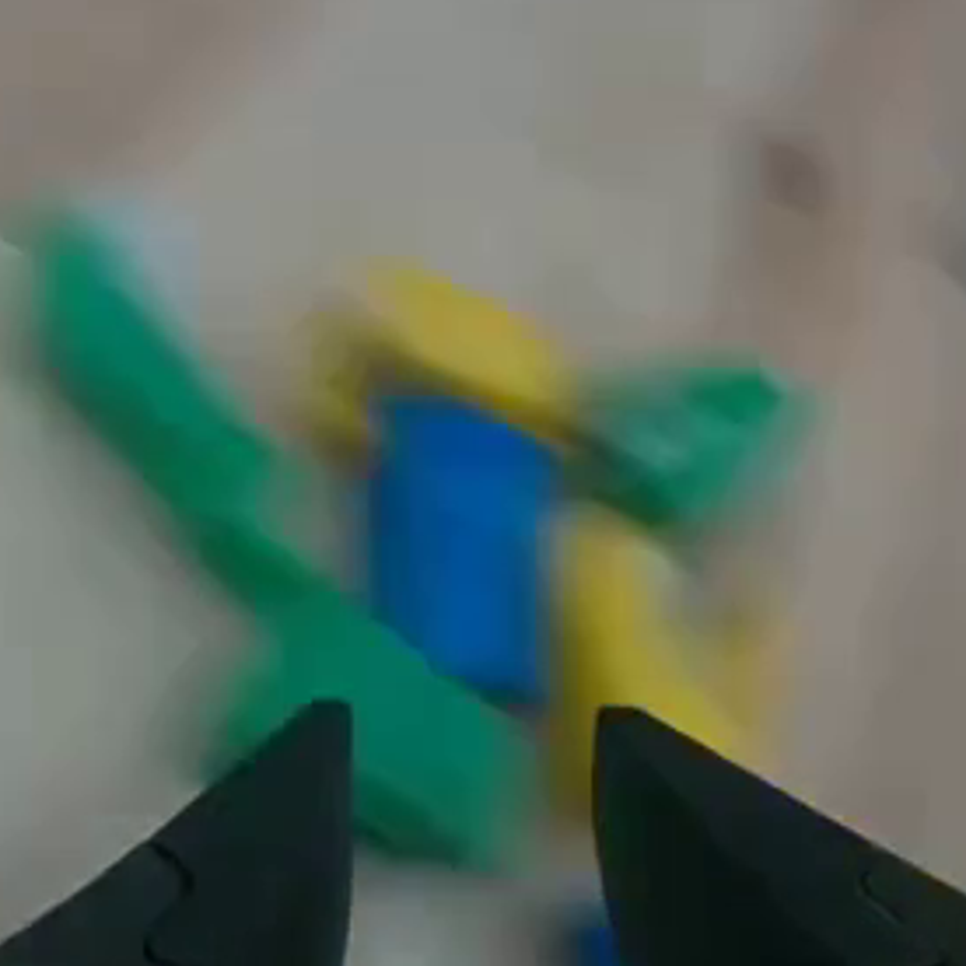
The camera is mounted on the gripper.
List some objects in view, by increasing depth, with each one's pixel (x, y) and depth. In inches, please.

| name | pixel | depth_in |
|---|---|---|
| green plastic toy | [439, 771] | 5.1 |
| blue plastic block | [460, 502] | 5.7 |
| yellow plastic toy | [617, 642] | 5.9 |
| yellow plastic toy | [414, 327] | 6.0 |
| green plastic toy | [666, 449] | 6.6 |

